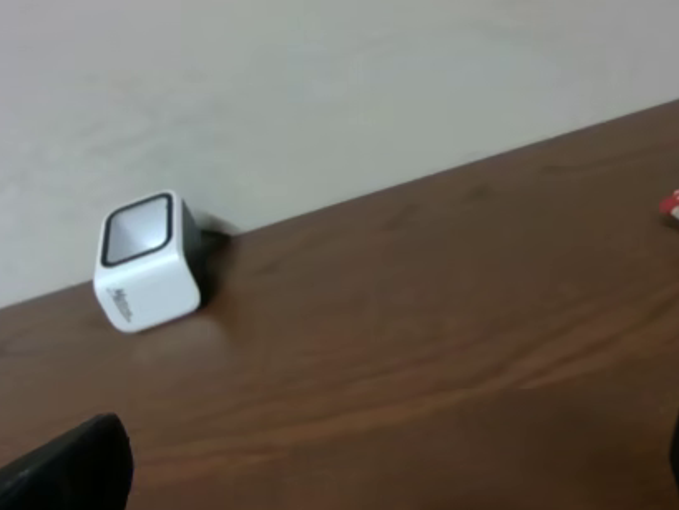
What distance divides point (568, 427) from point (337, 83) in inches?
15.83

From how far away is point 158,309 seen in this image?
502mm

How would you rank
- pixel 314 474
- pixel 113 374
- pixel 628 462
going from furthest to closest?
pixel 113 374, pixel 314 474, pixel 628 462

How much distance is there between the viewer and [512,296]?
1.233ft

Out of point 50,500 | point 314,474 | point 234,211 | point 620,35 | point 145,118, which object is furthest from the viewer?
point 234,211

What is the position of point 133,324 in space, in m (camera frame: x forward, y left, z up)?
(0.509, 0.186, -0.064)

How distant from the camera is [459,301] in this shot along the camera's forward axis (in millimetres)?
392

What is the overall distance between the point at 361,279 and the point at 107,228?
261 mm

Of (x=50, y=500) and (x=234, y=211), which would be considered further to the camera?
(x=234, y=211)

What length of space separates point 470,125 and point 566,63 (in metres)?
0.11

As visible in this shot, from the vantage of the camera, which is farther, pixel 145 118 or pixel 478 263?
pixel 145 118

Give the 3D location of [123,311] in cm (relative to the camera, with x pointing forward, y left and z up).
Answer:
(50.3, 19.3, -5.1)

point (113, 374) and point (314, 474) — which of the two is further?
point (113, 374)

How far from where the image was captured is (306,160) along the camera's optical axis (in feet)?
1.94

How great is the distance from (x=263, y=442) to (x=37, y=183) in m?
0.44

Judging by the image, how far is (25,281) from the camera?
0.68 m

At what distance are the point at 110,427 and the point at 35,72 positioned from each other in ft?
1.88

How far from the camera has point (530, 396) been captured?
299 millimetres

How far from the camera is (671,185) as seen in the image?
417 millimetres

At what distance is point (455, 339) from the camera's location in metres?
0.36

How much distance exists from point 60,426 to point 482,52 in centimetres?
50.1

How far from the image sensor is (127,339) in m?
0.52

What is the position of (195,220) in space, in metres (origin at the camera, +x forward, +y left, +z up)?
(0.632, 0.163, 0.040)
